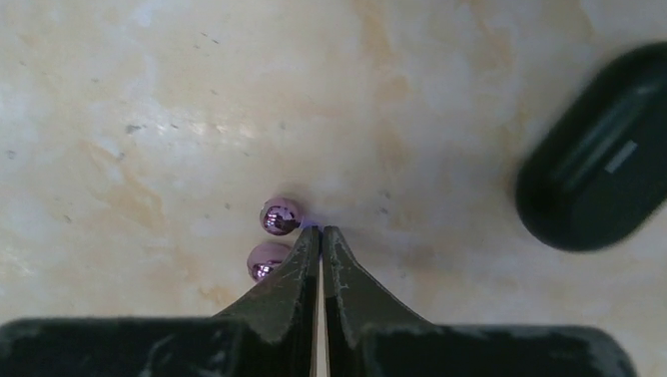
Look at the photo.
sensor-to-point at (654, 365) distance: 176 mm
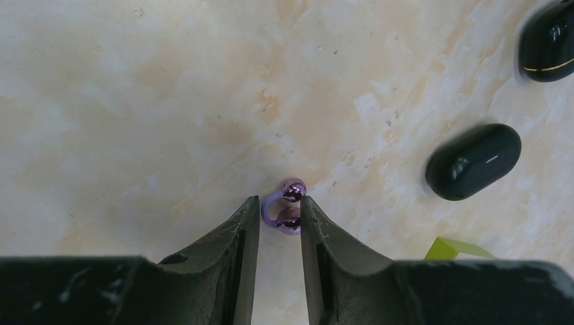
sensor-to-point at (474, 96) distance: 186 mm
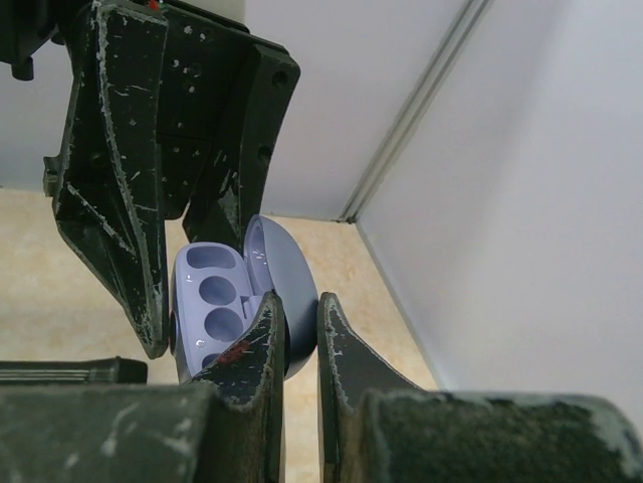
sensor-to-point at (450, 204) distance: 742 mm
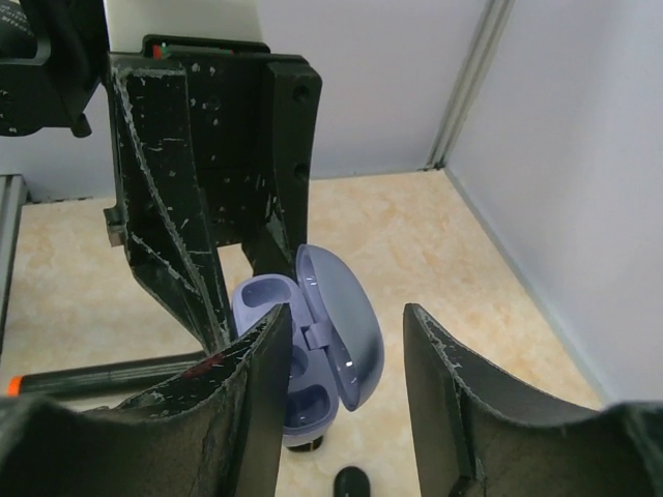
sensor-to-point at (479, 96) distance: 793 mm
